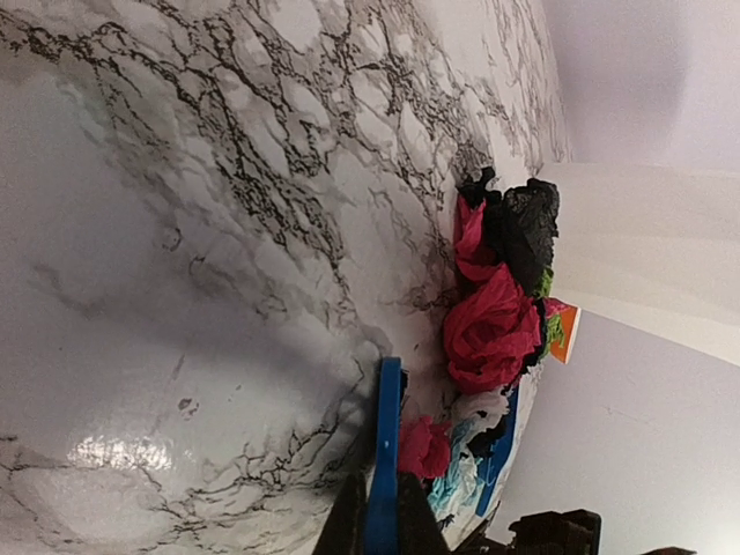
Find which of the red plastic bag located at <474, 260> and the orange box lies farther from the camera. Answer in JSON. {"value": "orange box"}
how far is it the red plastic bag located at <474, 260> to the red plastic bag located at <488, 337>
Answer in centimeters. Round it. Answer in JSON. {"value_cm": 5}
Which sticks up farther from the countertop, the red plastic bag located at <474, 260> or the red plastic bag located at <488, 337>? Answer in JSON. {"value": "red plastic bag located at <488, 337>"}
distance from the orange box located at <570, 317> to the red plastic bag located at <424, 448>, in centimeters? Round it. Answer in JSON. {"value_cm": 44}
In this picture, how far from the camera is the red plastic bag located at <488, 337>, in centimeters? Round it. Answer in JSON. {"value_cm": 25}
